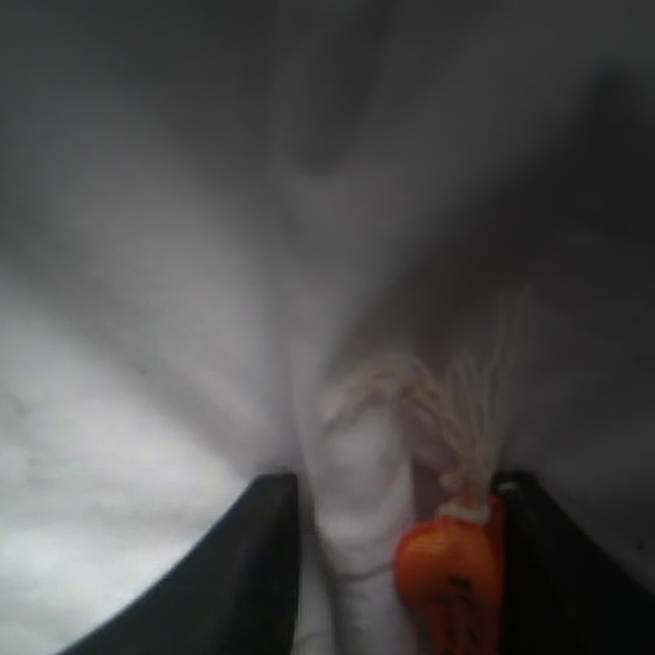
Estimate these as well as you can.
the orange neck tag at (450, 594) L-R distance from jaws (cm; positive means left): -0.6
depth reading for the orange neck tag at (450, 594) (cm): 10.1
